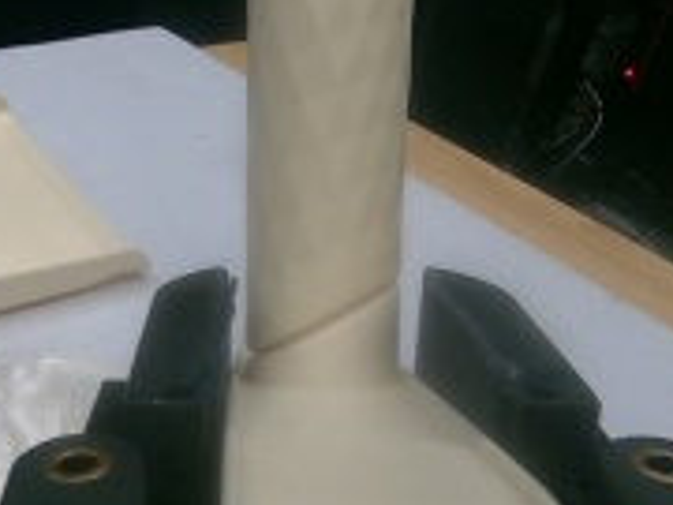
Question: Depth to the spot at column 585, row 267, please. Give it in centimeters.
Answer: 45.8 centimeters.

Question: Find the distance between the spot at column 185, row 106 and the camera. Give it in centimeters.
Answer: Close to 50.5 centimeters.

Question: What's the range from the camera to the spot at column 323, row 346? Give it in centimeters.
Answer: It's about 9.6 centimeters away.

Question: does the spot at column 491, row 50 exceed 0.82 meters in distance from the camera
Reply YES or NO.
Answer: YES

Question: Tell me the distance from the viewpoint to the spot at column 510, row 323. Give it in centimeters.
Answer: Estimated at 9.7 centimeters.

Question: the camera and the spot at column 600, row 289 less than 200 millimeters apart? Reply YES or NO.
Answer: NO

